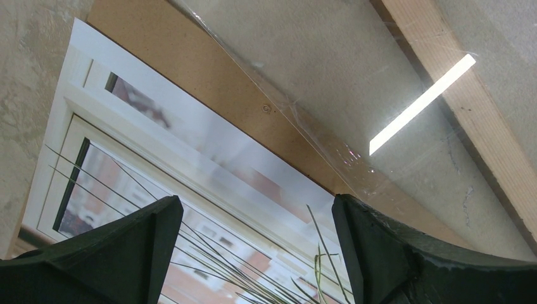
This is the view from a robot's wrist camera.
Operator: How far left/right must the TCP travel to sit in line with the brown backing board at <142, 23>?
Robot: 0.06 m left.
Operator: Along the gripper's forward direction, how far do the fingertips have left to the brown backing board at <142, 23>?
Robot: 0.07 m.
